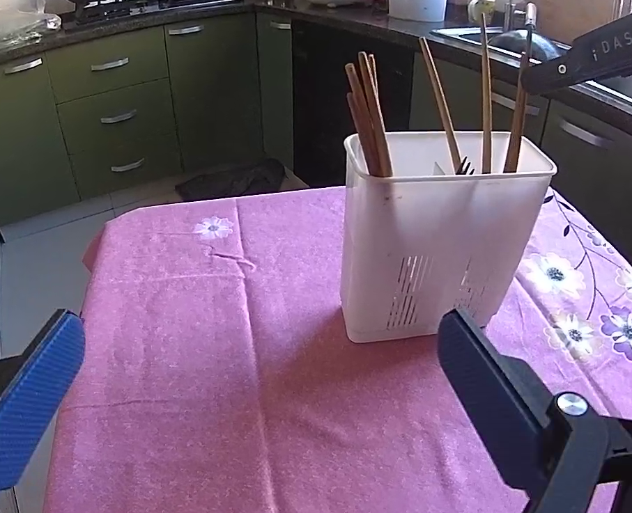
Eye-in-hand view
what is distance between the white plastic utensil holder near <439, 241> and the tiled floor near <41, 268>
Measure in centimetres. A rough figure will do. Format: JSON

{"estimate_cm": 158}

Not the pixel distance, the real one: how far is the pink floral tablecloth near <251, 400> from the spot at <402, 99> in centimetres? A rough figure will do. Format: JSON

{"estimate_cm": 100}

What is the depth value of the spot at <121, 120> in centimetres? A rough figure will do. Format: JSON

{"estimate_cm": 149}

